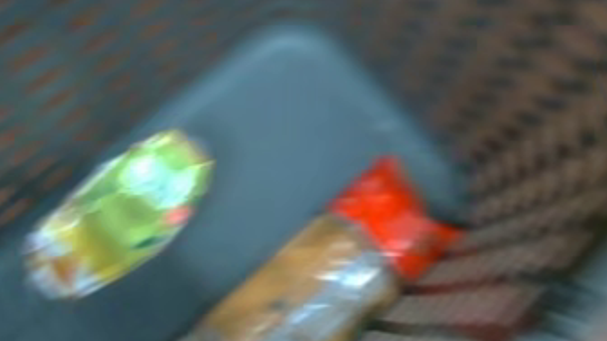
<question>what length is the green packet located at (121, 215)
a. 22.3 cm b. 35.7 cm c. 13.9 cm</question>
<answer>c</answer>
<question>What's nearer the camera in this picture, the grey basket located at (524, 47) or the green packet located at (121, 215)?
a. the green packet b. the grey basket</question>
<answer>b</answer>
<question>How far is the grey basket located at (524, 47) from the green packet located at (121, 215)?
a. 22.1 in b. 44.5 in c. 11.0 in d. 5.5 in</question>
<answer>c</answer>
